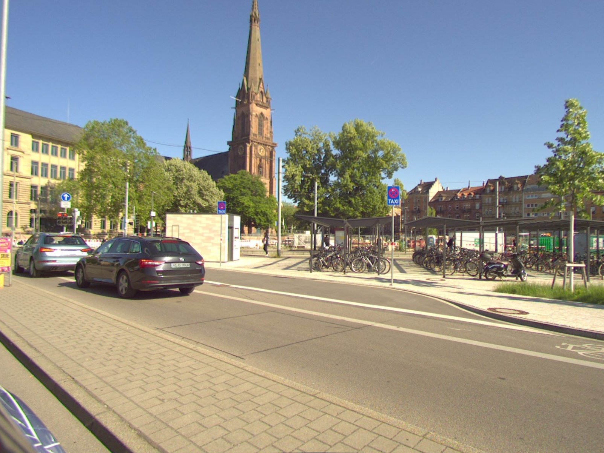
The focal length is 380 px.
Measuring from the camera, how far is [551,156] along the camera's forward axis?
12015 millimetres

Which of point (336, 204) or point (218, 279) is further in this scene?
point (336, 204)

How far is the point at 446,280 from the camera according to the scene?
49.6 feet

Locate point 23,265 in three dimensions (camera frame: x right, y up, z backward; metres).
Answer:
(-10.26, -1.39, -14.41)

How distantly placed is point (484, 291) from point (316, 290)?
5460 millimetres

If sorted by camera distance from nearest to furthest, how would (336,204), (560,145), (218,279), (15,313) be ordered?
(15,313), (560,145), (218,279), (336,204)

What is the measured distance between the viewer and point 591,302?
960 centimetres

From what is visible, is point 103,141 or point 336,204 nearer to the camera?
point 336,204

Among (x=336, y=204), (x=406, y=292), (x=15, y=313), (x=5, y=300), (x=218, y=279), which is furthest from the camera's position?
(x=336, y=204)

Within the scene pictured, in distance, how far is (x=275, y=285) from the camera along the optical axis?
12431 mm

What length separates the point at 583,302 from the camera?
948 centimetres

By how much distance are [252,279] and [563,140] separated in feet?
37.0

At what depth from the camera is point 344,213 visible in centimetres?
5979

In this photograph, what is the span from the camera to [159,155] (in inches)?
2696

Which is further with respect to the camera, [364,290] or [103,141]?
[103,141]

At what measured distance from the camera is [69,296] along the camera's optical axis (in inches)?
370

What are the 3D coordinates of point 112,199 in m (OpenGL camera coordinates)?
(-29.97, 4.18, -61.30)

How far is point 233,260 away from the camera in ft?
78.5

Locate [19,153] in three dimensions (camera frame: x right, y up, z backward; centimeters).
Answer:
(-4925, 1229, -6806)

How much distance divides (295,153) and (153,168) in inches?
944

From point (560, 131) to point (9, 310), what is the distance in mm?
14504

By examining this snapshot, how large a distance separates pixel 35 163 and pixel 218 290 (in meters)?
76.9

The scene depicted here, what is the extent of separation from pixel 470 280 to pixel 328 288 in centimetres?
688
